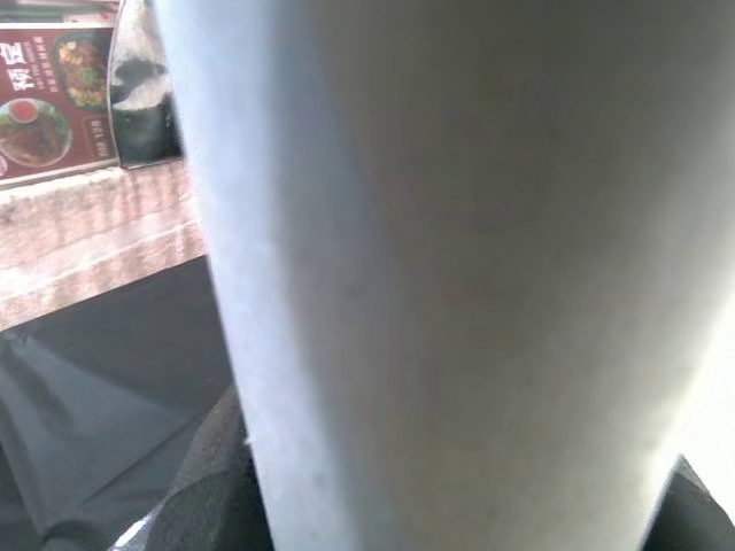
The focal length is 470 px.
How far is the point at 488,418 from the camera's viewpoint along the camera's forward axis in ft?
0.179

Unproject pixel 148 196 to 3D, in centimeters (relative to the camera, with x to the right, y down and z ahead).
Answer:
(-32.1, -10.8, 68.1)

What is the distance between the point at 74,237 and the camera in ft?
2.072

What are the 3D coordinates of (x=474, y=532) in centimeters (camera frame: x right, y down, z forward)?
(1.4, 3.4, 6.1)

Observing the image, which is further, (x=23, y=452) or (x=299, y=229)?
(x=23, y=452)

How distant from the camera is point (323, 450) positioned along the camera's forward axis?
0.198ft

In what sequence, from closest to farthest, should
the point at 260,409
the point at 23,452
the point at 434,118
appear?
1. the point at 434,118
2. the point at 260,409
3. the point at 23,452

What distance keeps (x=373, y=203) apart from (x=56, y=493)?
0.728ft

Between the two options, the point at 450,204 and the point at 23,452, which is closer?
the point at 450,204

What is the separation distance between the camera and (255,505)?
0.065 metres

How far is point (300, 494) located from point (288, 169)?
4.4 cm

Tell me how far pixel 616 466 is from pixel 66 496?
0.219 meters

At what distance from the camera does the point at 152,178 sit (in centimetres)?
67.5

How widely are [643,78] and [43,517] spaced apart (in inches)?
9.51

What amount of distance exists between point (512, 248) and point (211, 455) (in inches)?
2.06

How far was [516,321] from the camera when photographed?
0.164ft

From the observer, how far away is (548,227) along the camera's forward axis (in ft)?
0.151

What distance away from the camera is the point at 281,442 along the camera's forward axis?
0.063 m

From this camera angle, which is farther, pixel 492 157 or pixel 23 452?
pixel 23 452

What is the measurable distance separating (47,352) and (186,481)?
268 mm

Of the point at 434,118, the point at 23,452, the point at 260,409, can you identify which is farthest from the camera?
the point at 23,452

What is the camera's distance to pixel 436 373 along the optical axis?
0.176ft

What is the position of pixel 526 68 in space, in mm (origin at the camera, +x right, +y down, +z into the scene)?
(14, -18, 41)
